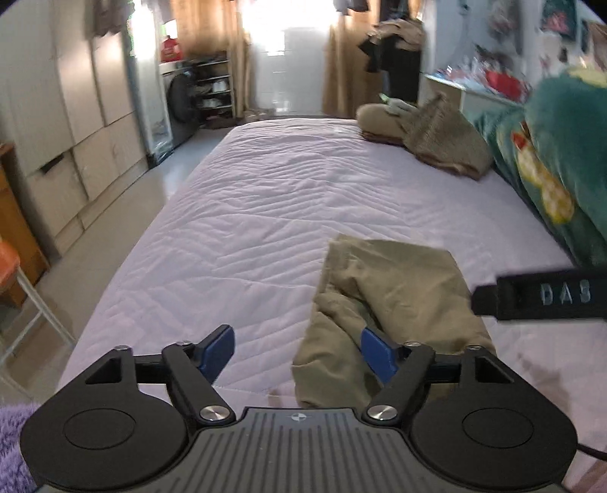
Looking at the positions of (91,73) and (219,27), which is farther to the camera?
(219,27)

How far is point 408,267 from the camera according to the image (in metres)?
0.315

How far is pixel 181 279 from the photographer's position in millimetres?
347

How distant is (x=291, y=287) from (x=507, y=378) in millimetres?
273

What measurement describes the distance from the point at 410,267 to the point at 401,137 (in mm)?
502

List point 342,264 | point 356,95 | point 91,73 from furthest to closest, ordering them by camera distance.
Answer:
point 356,95
point 91,73
point 342,264

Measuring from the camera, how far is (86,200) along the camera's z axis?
136.9 centimetres

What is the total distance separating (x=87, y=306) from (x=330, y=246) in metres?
1.214

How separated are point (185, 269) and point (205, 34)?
10.854 ft

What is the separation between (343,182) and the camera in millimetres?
515

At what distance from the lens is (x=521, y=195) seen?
505mm

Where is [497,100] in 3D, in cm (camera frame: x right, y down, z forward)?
(84.8, -70.3, 88.9)

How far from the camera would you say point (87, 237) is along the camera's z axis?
1.391 m

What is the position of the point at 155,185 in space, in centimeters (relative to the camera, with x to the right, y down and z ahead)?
(-105.4, -54.6, 181.0)

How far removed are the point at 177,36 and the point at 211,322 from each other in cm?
335.2

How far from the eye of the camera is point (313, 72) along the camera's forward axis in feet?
8.909

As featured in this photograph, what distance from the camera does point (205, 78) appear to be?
2633 mm

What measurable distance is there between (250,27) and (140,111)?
5.573 feet

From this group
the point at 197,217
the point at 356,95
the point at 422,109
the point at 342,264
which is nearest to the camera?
the point at 342,264

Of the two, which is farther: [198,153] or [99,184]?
[198,153]

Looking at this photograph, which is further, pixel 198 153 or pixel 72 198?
pixel 198 153

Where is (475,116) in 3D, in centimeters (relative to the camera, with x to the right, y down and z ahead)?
(54.1, -45.4, 69.7)

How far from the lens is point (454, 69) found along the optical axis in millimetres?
1161
